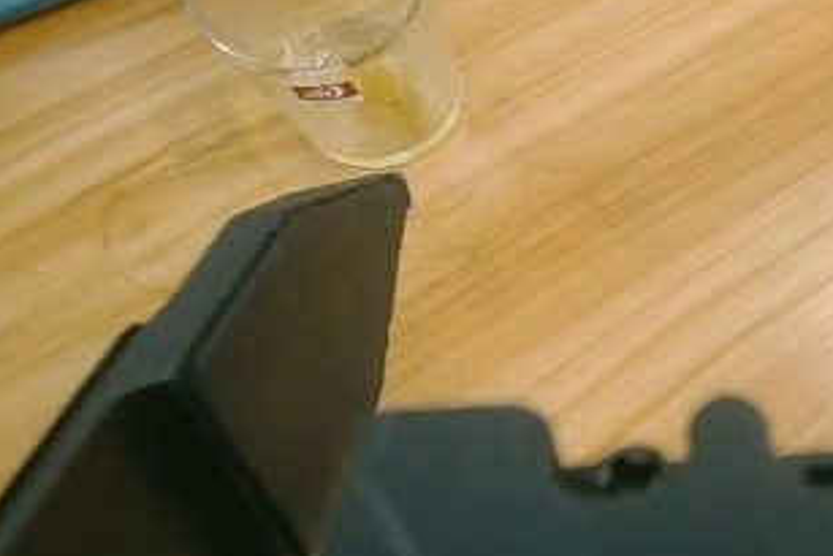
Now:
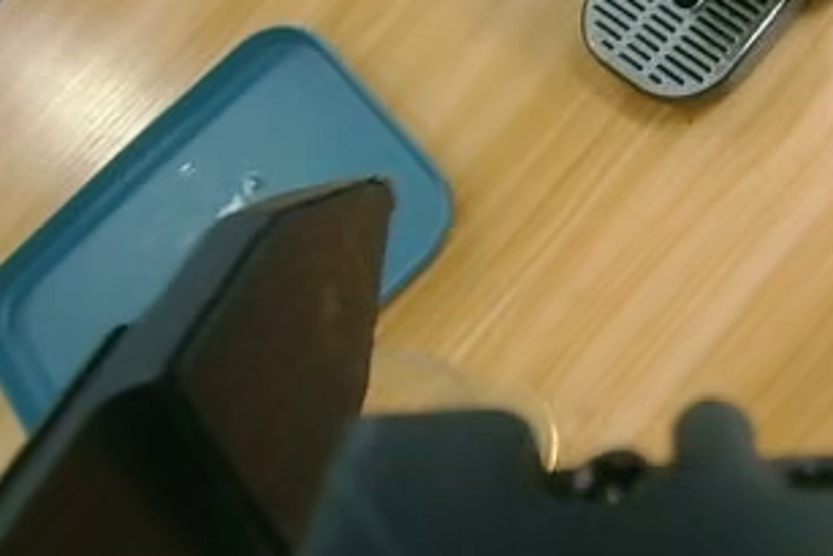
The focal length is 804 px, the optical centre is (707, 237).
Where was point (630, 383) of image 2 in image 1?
[559, 81]
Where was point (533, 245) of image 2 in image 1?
out of view
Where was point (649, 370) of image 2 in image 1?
[583, 75]
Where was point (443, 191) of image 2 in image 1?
out of view
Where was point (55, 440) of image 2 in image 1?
on the gripper
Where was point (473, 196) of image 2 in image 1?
out of view
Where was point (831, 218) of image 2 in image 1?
[804, 0]
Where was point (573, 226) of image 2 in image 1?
out of view
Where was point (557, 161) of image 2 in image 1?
out of view
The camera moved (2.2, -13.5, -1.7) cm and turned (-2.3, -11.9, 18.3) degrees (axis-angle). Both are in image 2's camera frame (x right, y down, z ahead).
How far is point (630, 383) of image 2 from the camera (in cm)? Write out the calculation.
Match in image 1: (559, 81)
Lens distortion: small
Corrected for the turn = (559, 81) rotated by (2.3, 11.9, -18.3) degrees = (679, 79)
Shift in y = 79 - 383 = -304 px
Pixels from centre = 79 - 237 = -158 px
Depth = (focal length · move down - pixels from centre · move ahead) / shift = (804 · (-13.5) - (-158) · (-1.7)) / (-304) = (-10854 - 268.6) / (-304) = -11122.6 / (-304) = 36.6 cm
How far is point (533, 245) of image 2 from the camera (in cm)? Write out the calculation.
Match in image 1: out of view, so can't triangulate
Depth ≈ 38.9 cm
